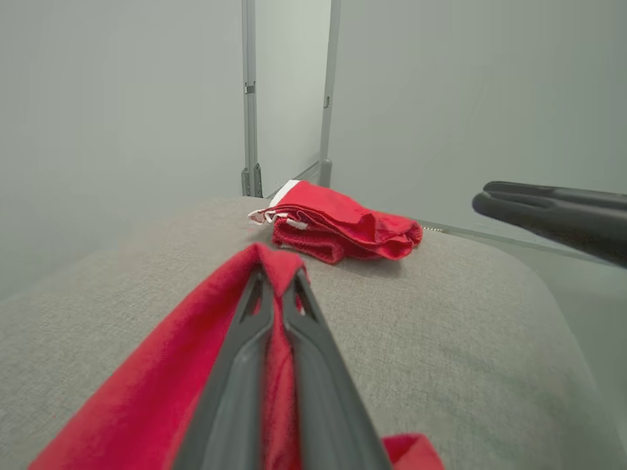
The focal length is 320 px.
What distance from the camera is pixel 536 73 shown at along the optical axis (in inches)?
34.02

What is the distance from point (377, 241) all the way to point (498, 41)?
873 mm

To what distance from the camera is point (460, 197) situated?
104.6 cm

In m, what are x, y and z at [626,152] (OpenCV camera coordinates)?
(0.798, -0.212, 0.856)

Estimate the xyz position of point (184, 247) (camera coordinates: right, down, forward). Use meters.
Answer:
(-0.149, 0.015, 0.355)

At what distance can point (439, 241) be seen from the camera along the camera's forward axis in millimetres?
440

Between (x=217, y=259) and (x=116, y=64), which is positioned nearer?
(x=217, y=259)

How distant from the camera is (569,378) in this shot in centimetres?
24.3

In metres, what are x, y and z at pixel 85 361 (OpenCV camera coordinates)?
(-0.154, 0.086, 0.196)

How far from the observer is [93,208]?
2.064ft

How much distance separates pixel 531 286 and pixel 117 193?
75.9cm

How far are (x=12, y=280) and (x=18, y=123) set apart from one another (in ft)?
0.895

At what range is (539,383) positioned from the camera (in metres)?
0.236

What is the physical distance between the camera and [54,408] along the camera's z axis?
0.535 feet

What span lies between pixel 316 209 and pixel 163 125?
624 mm

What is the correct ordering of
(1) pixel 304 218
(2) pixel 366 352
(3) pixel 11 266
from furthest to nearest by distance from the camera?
(3) pixel 11 266
(1) pixel 304 218
(2) pixel 366 352

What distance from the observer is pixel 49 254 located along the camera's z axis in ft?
1.850

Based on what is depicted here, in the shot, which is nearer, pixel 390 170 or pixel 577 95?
pixel 577 95

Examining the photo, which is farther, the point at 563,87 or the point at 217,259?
the point at 563,87

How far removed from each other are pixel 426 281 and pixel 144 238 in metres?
0.330

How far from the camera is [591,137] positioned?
87.3 cm

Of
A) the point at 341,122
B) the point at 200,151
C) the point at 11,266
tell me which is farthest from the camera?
the point at 341,122

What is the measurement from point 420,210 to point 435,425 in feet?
3.184
